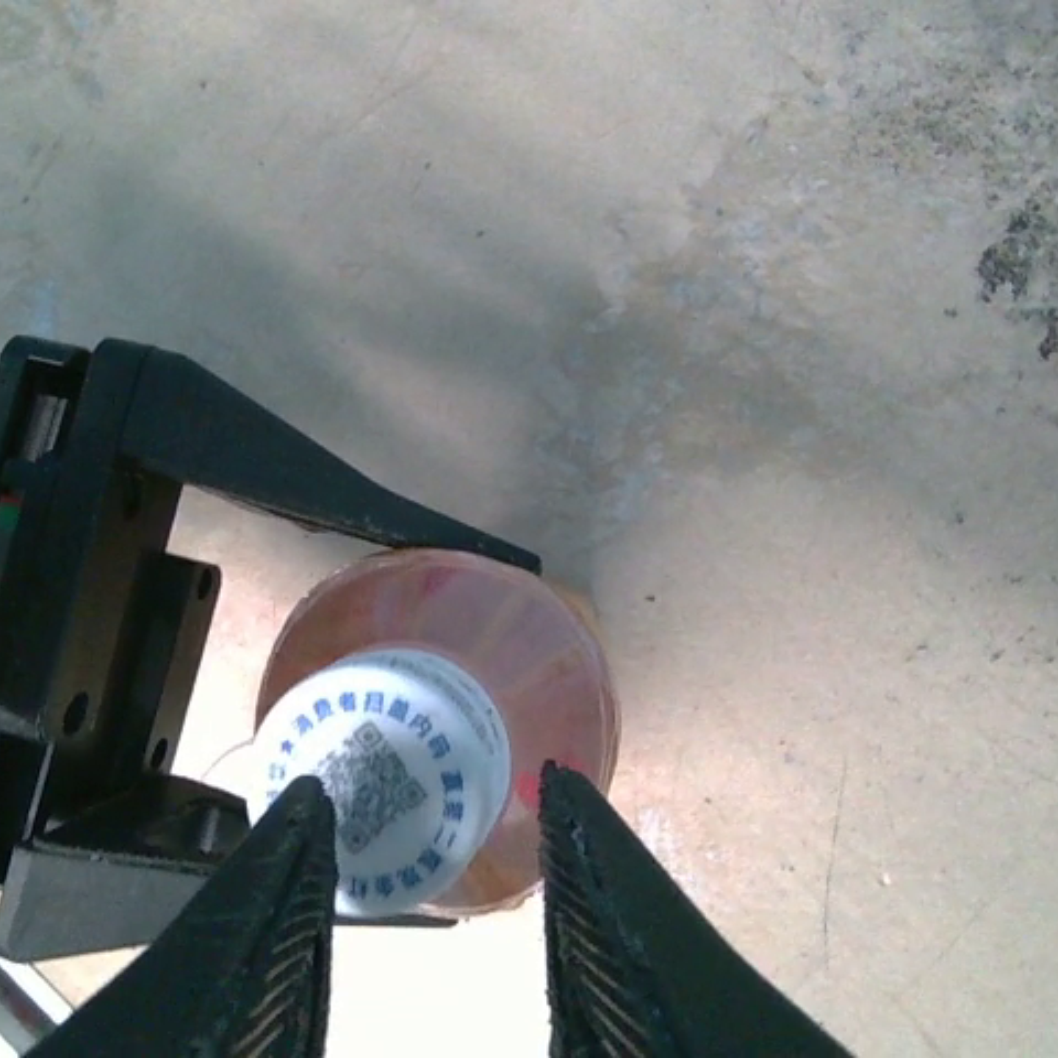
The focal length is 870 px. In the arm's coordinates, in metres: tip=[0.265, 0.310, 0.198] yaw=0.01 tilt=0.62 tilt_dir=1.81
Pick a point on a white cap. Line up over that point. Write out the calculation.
White cap: pixel (380, 776)
Where the gripper would land: (441, 812)
Offset right in the image: about -0.007 m
Offset up in the image: about 0.004 m
Image right, in the arm's axes = (cos(yaw), sin(yaw)) = (cos(0.01), sin(0.01)) = (1.000, 0.010)
Image up, in the arm's axes = (-sin(yaw), cos(yaw)) = (-0.010, 1.000)
Move = offset right * image right + offset up * image up = -0.007 * (1.000, 0.010) + 0.004 * (-0.010, 1.000) = (-0.007, 0.004) m
Target = tip + move = (0.265, 0.310) + (-0.007, 0.004) = (0.258, 0.314) m
Distance to move = sqrt((-0.007)^2 + 0.004^2) = 0.008 m
Lined up already (within 0.02 m)? 0.008 < 0.02, so yes
